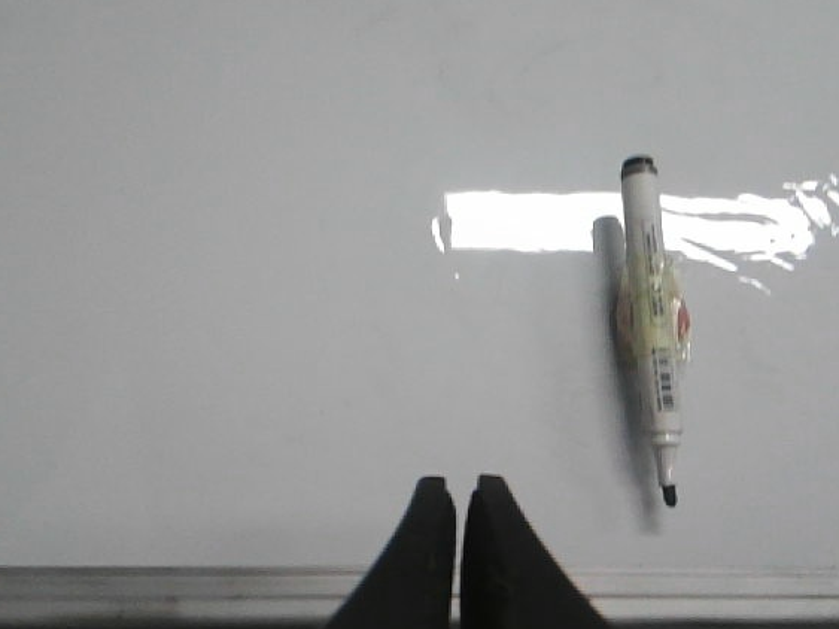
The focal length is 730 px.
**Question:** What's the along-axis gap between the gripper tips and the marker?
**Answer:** ~173 millimeters

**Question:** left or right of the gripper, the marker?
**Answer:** right

